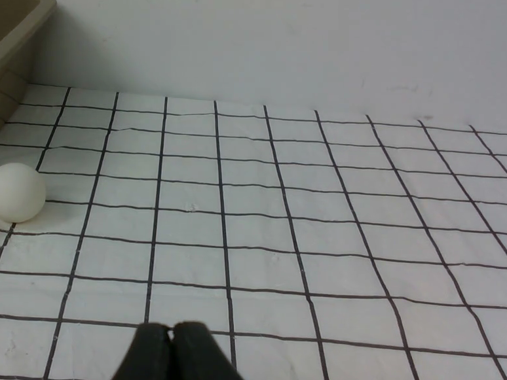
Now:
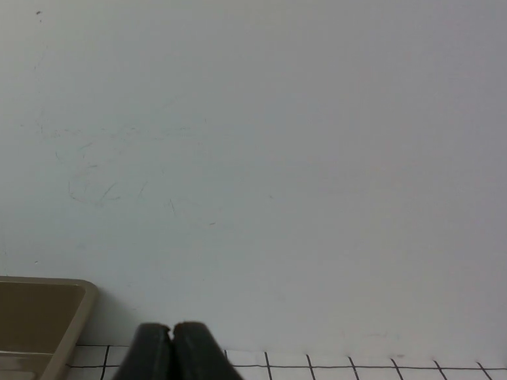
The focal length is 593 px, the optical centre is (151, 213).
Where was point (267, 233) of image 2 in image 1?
out of view
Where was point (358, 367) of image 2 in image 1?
[378, 125]
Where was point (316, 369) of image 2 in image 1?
[326, 124]
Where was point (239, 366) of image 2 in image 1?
[231, 116]
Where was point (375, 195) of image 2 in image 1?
out of view
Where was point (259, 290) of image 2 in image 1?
[269, 17]
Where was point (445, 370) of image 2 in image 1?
[482, 134]
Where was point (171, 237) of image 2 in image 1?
out of view
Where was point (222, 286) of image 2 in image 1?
[221, 10]
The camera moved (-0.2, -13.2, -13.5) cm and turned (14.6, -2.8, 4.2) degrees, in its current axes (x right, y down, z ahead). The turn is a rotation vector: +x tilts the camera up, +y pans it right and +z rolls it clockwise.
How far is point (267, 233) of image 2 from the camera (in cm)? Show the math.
In image 1: out of view, so can't triangulate
Estimated depth ≈ 65.8 cm
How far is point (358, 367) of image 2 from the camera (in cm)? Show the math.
In image 1: (378, 125)
Lens distortion: small
With the camera's turn undone = (378, 125) rotated by (-14.6, 2.8, -4.2) degrees = (408, 259)
Parallax in y = 259 − 367 = -108 px
Pixels from centre = 259 − 213 = 46 px
Depth = (focal length × move down − pixels from centre × move ahead) / parallax = (593 × (-13.2) − 46 × (-13.5)) / (-108) = (-7827.6 − (-621)) / (-108) = -7206.6 / (-108) = 66.7 cm
